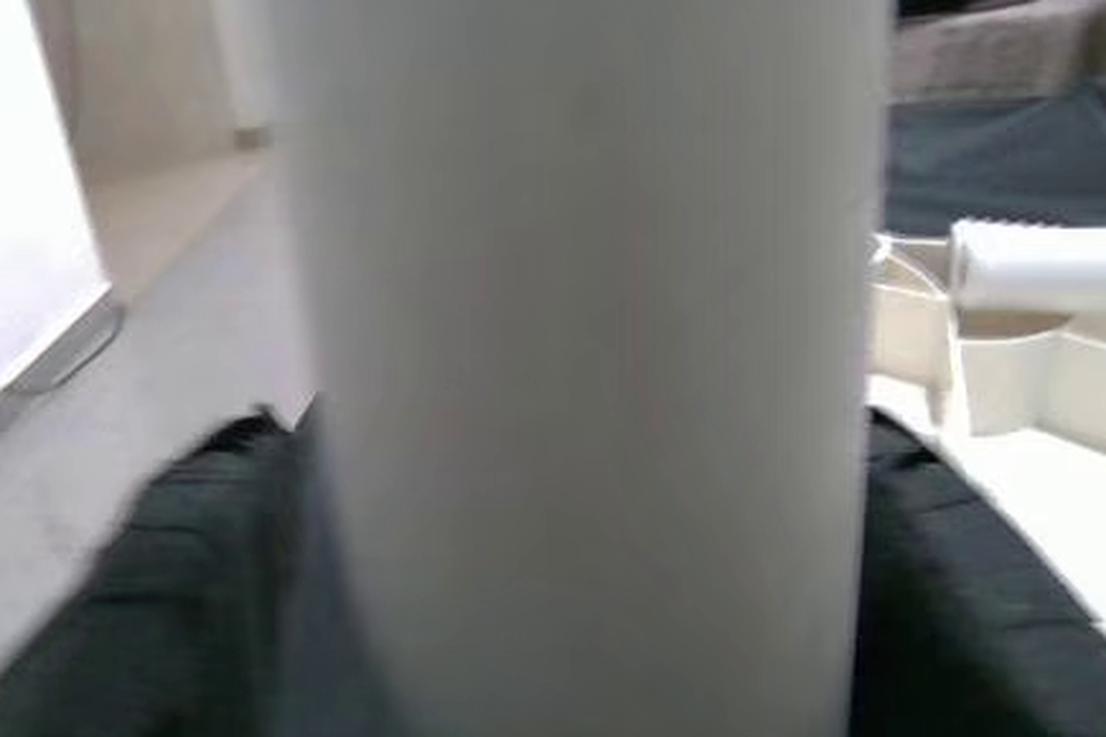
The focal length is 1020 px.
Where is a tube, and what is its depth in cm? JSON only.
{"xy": [575, 324], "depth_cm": 6.0}
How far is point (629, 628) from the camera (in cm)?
6.5
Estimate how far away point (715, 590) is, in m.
0.065
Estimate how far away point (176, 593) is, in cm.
7.0
